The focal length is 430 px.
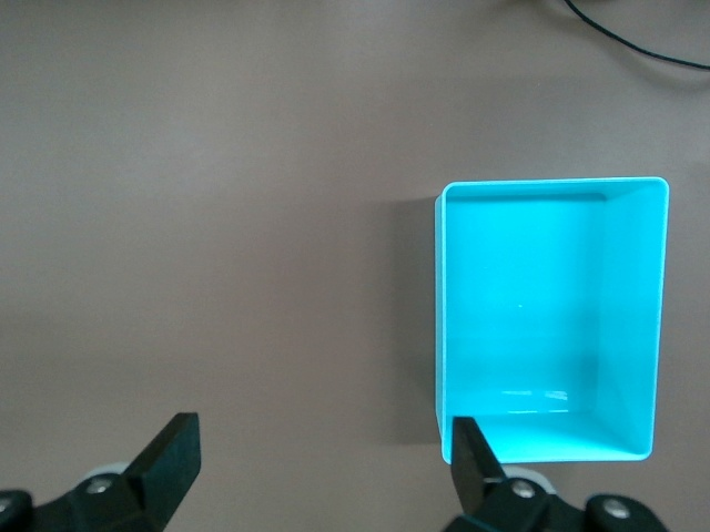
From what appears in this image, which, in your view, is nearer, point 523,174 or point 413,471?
point 523,174

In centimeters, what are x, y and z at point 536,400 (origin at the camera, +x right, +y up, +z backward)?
(24.6, -18.3, -58.9)

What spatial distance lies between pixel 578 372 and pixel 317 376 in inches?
14.05

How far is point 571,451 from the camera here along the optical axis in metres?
0.500

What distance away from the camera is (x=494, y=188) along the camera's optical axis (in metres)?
0.487

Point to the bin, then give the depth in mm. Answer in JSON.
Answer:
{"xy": [439, 311], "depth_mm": 530}

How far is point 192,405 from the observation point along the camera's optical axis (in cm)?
59.3

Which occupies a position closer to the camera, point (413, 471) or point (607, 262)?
point (607, 262)

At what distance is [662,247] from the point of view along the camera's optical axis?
467mm

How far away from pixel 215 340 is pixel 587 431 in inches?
19.84

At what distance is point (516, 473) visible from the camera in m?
0.572

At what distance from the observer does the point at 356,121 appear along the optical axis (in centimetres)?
54.4

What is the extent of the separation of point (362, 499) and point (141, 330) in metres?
0.388

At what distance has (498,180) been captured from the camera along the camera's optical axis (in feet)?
1.813

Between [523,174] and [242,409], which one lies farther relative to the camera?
[242,409]

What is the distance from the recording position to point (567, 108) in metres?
0.539

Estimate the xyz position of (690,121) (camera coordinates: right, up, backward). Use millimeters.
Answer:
(422, 186, -540)

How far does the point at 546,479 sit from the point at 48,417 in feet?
2.309
